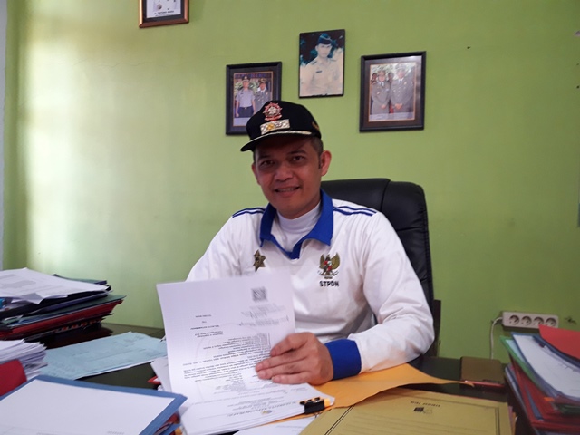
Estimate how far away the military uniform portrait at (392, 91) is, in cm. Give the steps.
Endpoints: (392, 53), (392, 130)
Actual span ≈ 34.4 cm
Span in pixels = 130 − 53 = 77 px
Focal length ≈ 470 px
Depth = focal length × actual span ÷ span in pixels = 470 × 34.4 ÷ 77 = 210.0 cm
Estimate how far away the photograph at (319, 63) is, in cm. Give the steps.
Endpoints: (321, 31), (321, 96)
Actual span ≈ 30.6 cm
Span in pixels = 96 − 31 = 65 px
Depth = focal length × actual span ÷ span in pixels = 470 × 30.6 ÷ 65 = 221.3 cm
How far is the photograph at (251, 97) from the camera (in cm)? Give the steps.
Endpoints: (245, 63), (245, 134)
Actual span ≈ 34.2 cm
Span in pixels = 134 − 63 = 71 px
Depth = focal length × actual span ÷ span in pixels = 470 × 34.2 ÷ 71 = 226.4 cm
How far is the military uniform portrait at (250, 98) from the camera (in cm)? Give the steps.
Endpoints: (244, 63), (244, 134)
Actual span ≈ 34.4 cm
Span in pixels = 134 − 63 = 71 px
Depth = focal length × actual span ÷ span in pixels = 470 × 34.4 ÷ 71 = 227.7 cm
